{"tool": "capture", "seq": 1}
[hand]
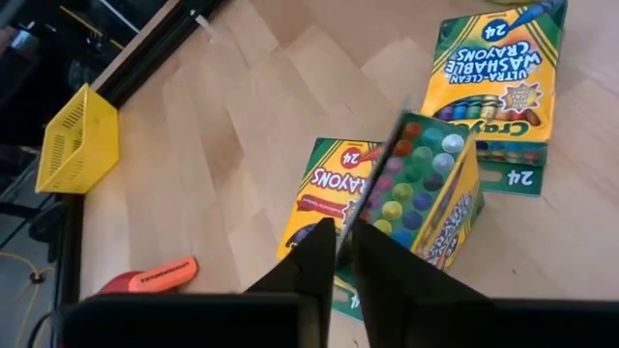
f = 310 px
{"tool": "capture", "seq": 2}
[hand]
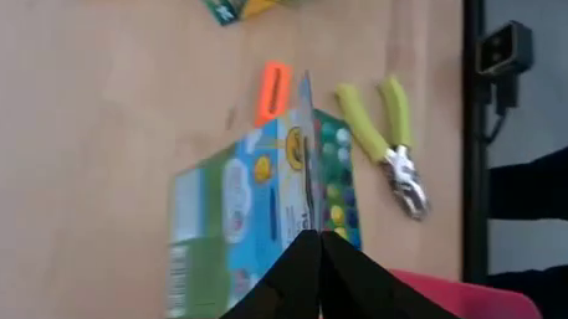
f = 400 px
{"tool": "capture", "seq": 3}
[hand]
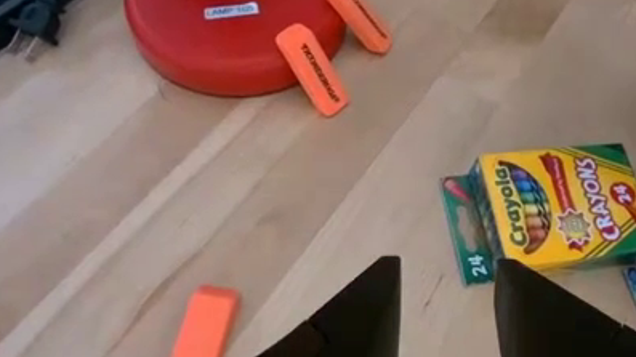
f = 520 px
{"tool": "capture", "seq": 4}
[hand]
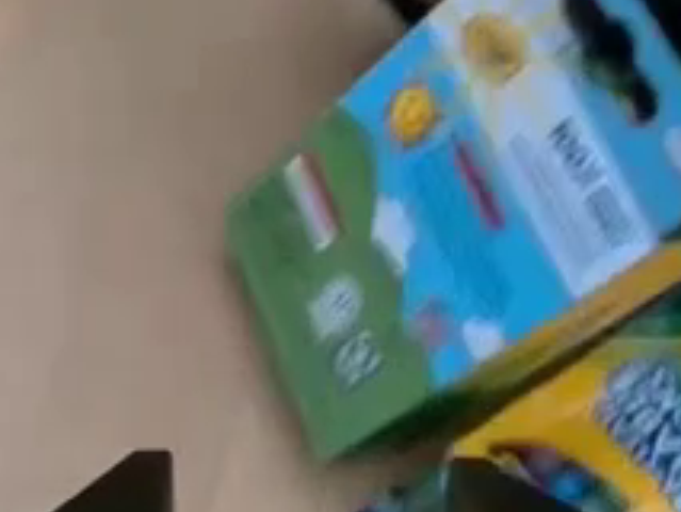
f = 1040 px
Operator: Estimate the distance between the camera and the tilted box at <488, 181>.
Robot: The camera is 21.7 cm from the tilted box at <488, 181>.
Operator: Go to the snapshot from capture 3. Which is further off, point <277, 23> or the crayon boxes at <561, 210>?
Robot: It would be point <277, 23>.
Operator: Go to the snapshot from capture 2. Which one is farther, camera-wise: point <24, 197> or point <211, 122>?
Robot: Point <211, 122> is deeper.
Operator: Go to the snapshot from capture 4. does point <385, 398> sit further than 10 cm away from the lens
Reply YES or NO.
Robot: YES
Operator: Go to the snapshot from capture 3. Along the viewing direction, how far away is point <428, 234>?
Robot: The depth is 30.4 cm.
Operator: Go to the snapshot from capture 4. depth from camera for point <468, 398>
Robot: Close to 24.5 cm.
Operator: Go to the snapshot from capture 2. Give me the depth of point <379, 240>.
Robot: Maybe 34.4 cm.
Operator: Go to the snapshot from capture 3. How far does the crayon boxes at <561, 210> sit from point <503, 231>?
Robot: About 3.9 cm.
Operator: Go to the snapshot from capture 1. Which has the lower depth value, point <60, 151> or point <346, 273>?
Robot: The nearer one is point <346, 273>.
